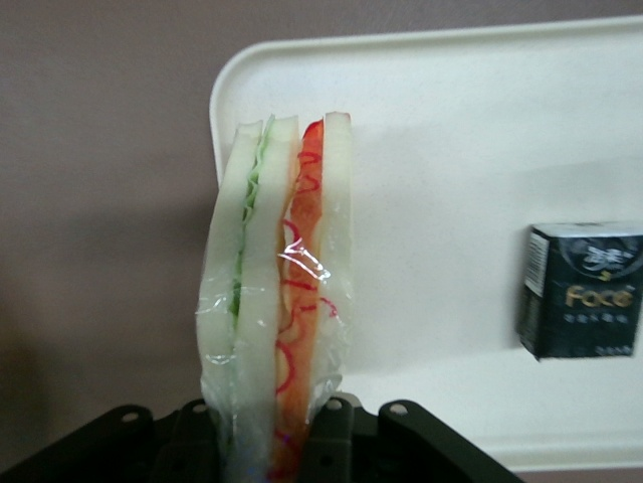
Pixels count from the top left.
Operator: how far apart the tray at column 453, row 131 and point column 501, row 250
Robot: ~74mm.
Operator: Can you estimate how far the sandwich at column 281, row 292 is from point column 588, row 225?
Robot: ~181mm.
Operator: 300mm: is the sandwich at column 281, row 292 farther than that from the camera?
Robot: No.
